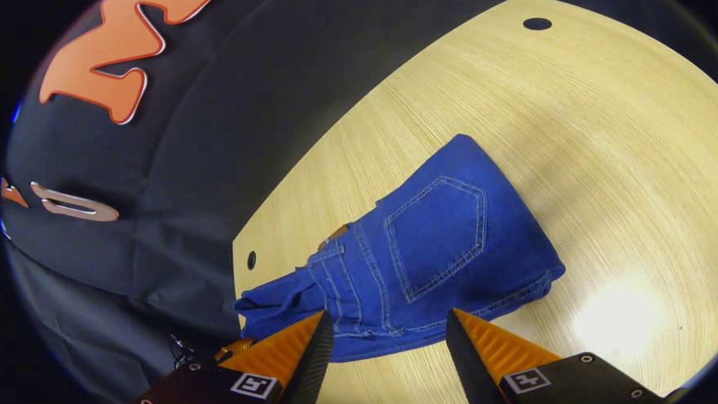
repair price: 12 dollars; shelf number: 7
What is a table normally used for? A table is normally used for holding things on a flat surface.
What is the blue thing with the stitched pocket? It is a folded piece of denim clothing, like a pair of jeans.
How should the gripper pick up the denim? Pinch a folded edge and lift gently.
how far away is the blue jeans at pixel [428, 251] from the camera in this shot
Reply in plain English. The distance between the lens and the blue jeans at pixel [428, 251] is 24.0cm.
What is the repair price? The repair price is 12 dollars.
